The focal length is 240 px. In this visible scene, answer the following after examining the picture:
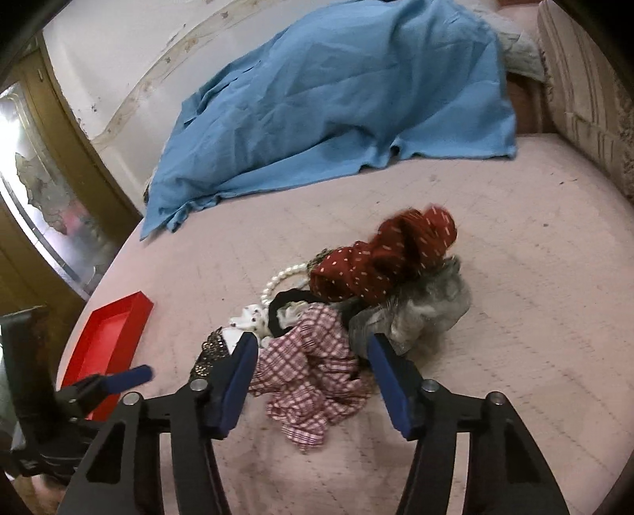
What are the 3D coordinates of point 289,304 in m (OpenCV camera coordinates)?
(-0.018, 0.024, 0.185)

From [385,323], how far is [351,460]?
96mm

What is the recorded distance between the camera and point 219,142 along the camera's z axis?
0.454 m

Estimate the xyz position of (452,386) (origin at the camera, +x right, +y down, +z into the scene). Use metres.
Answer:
(0.093, 0.075, 0.130)

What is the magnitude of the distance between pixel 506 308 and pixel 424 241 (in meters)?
0.110

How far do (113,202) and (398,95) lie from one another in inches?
54.21

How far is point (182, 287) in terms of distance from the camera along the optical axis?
343 mm

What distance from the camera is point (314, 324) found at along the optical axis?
133 millimetres

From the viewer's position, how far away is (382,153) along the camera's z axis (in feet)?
1.198

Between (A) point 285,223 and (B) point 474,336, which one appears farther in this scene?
(A) point 285,223

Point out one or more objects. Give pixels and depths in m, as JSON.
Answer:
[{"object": "big blue sheet", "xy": [337, 103], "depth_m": 0.344}, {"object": "pink checked scrunchie", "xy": [313, 372], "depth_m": 0.134}]

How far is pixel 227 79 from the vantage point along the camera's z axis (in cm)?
55.2

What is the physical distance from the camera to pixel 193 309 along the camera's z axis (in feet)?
0.975

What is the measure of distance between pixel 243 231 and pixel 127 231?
1.127 m

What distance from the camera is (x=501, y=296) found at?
0.151 meters

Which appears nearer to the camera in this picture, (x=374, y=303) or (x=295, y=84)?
(x=374, y=303)

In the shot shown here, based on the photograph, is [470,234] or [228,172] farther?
[228,172]

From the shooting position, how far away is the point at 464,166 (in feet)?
0.916
